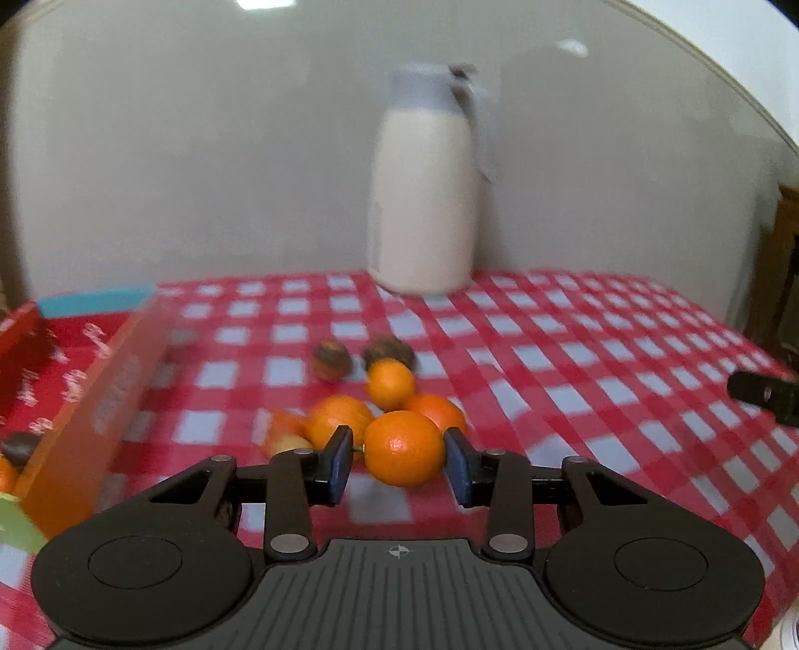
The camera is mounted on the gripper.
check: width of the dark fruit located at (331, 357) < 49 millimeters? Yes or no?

Yes

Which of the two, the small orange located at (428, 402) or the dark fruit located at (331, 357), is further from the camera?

The dark fruit

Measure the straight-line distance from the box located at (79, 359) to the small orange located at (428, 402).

328 millimeters

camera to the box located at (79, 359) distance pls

260 millimeters

